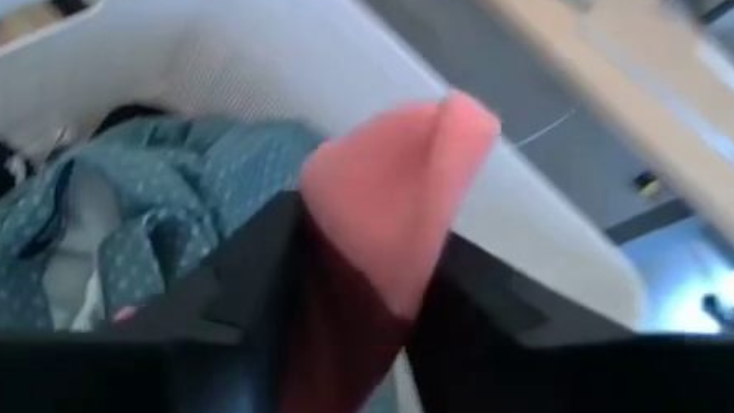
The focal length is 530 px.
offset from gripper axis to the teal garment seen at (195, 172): Left 6.0 centimeters, down 5.6 centimeters.
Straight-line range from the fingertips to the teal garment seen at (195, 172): 17.8 centimeters.
